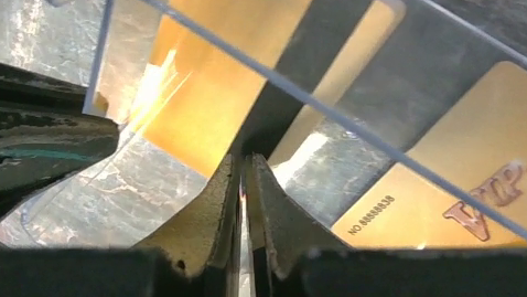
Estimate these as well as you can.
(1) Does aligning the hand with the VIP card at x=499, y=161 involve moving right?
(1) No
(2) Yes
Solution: 2
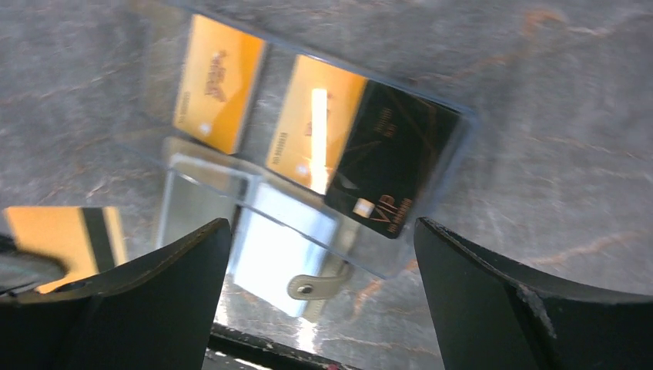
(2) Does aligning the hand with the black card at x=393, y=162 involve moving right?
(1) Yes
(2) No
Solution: 1
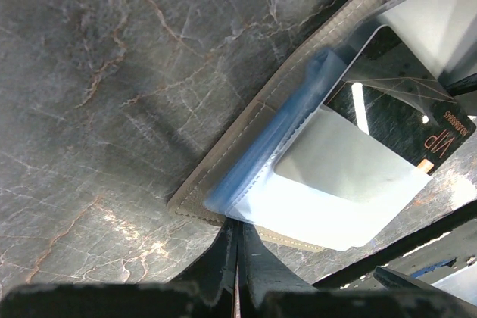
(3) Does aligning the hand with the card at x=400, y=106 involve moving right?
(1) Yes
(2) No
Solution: 1
